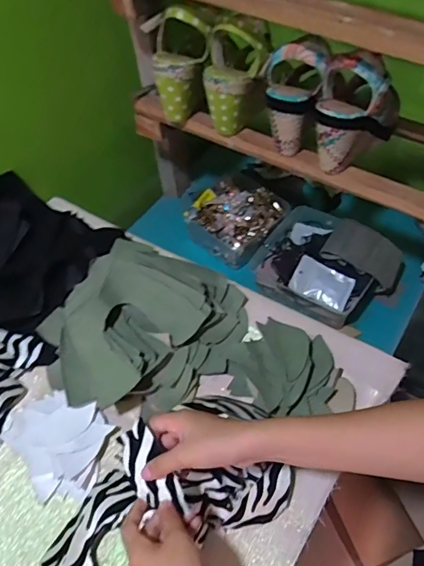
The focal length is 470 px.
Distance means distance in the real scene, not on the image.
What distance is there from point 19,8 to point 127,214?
37.9 centimetres

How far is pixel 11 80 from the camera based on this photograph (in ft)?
2.721

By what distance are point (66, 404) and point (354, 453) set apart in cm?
35.9

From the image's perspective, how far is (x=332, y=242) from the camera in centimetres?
84.4

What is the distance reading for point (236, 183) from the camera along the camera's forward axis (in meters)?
0.973

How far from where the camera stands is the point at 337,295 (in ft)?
2.506

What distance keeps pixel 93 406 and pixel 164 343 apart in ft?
0.375

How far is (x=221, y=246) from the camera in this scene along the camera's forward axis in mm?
873

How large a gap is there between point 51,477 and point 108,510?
0.084 m

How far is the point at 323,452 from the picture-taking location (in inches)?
15.49

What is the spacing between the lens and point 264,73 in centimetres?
66.8

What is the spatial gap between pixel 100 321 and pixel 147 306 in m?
0.061

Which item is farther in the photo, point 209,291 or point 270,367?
point 209,291

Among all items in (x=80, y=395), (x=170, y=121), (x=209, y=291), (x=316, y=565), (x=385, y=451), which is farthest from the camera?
(x=316, y=565)

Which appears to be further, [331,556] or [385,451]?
[331,556]

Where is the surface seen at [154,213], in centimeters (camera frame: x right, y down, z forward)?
(-11.6, -13.9, 103.7)

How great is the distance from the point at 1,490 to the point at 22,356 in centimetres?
17.1

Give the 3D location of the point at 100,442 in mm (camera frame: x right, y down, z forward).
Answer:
(-129, 189, 552)

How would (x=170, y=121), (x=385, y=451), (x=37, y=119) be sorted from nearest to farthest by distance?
(x=385, y=451) → (x=170, y=121) → (x=37, y=119)

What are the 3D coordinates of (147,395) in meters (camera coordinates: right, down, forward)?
(-0.079, 0.143, 0.592)

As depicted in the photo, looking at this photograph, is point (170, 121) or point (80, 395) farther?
point (170, 121)

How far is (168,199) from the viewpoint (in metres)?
1.050

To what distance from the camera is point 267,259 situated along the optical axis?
2.738 feet
